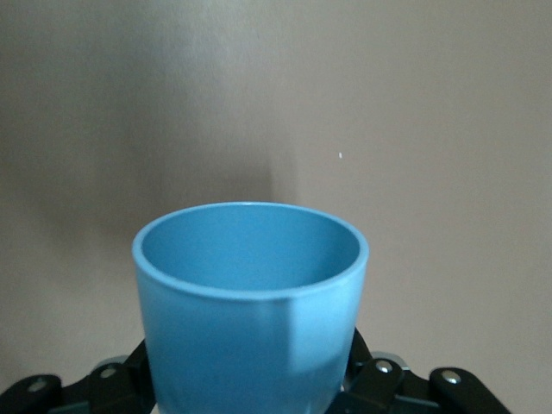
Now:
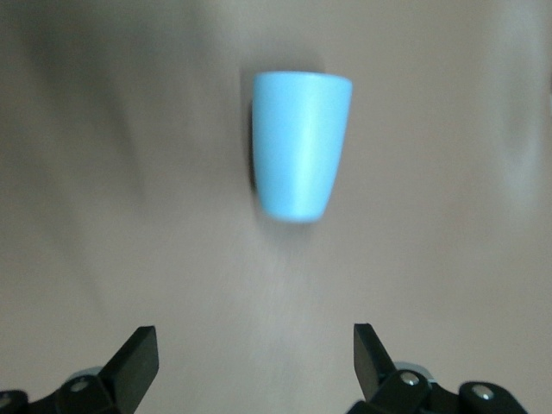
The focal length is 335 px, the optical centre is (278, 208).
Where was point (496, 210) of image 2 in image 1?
out of view
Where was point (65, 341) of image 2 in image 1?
out of view
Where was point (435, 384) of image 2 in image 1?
on the gripper
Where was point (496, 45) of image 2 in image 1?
out of view
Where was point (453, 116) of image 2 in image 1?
[522, 208]
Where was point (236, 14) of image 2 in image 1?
[251, 40]
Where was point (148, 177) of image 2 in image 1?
[84, 270]
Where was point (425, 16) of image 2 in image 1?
[496, 77]
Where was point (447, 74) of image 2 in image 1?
[518, 153]
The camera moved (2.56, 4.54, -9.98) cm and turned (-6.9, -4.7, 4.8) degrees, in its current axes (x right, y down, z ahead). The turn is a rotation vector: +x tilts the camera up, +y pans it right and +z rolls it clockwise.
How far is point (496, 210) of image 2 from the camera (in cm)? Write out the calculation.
Match in image 1: out of view, so can't triangulate
Estimated depth ≈ 35.0 cm
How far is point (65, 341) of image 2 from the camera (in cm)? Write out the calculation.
Match in image 1: out of view, so can't triangulate
Estimated depth ≈ 29.3 cm
